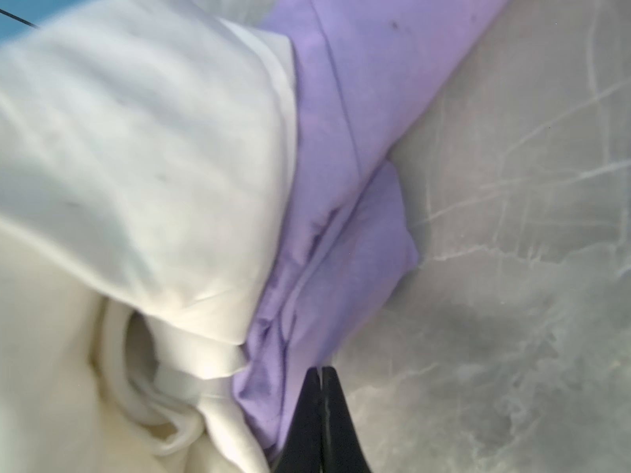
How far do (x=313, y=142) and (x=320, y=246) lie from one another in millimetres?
38

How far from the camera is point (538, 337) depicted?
88 millimetres

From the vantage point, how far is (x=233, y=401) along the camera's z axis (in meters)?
0.127

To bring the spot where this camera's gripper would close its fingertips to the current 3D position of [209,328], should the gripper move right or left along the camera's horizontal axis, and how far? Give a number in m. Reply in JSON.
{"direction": "left", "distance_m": 0.037}

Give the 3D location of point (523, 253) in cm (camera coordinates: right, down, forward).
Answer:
(7.2, 0.5, 9.1)

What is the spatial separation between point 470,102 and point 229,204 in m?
0.098

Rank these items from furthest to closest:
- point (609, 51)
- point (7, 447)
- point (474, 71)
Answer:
point (474, 71) > point (609, 51) > point (7, 447)

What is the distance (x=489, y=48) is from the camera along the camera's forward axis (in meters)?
0.098

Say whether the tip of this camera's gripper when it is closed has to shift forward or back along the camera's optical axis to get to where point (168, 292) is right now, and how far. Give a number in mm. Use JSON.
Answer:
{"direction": "back", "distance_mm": 26}

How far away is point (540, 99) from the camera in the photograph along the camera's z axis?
8.8 centimetres

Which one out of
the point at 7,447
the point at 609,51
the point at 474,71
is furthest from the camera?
the point at 474,71

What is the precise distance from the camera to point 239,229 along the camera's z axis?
7.7 centimetres

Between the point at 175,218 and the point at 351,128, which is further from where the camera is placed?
the point at 351,128

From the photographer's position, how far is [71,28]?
0.062 metres

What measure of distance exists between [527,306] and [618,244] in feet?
0.098

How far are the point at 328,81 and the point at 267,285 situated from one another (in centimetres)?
7.3

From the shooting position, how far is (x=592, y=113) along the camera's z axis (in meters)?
0.080

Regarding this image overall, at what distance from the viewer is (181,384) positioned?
117 mm

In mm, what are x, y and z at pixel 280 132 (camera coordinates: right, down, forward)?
(-11, -31, 84)

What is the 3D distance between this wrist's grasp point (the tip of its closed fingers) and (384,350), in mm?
40

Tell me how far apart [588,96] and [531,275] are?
5.6cm

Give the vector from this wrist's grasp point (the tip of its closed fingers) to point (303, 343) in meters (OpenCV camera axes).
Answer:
(-0.006, -0.004, 0.023)

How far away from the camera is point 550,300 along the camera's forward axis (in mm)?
86

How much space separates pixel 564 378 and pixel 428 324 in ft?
0.140

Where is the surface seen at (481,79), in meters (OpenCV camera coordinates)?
(0.064, -0.057, 0.099)

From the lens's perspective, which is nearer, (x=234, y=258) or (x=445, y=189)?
(x=234, y=258)
